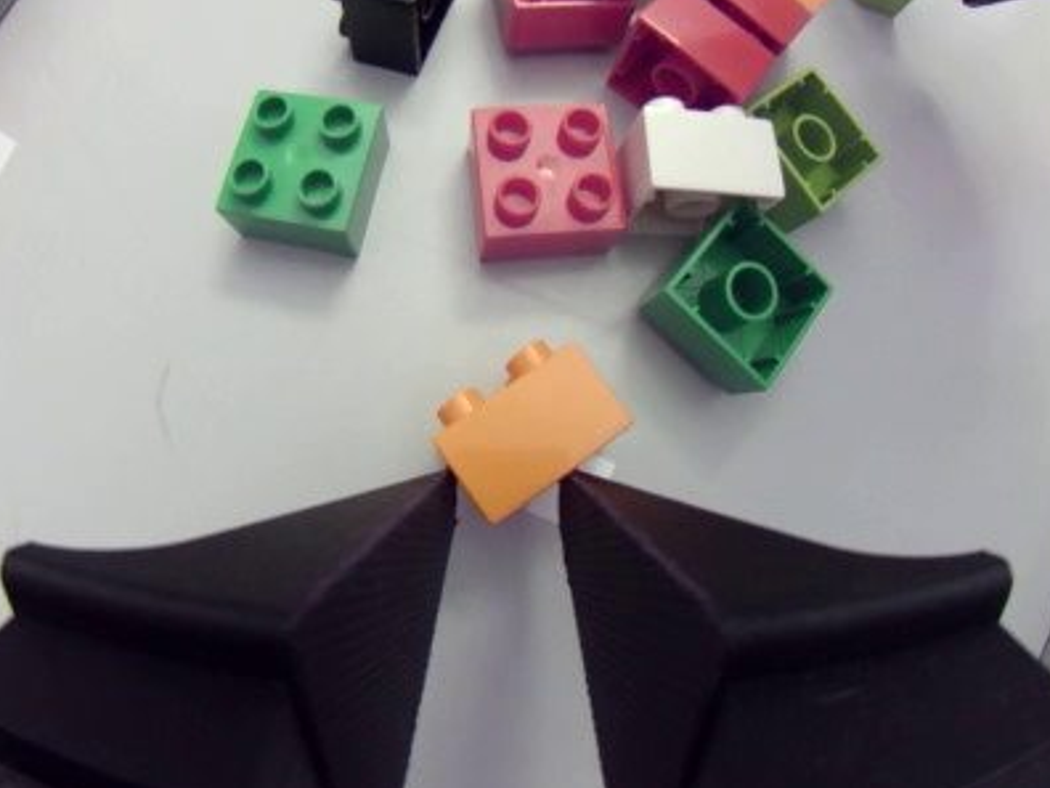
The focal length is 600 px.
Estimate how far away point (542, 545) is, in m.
0.132
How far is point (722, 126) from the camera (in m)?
0.120
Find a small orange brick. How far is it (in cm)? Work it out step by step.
Pixel: (531, 436)
Edge pixels: (455, 475), (596, 372)
Apparent size = √((596 - 455)² + (475 - 372)²) = 175 px
Physical size ≈ 3.1 cm
Distance from the camera = focal length · physical size / apparent size = 600 · 3.1 / 175 = 10.6 cm
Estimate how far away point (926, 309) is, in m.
0.153
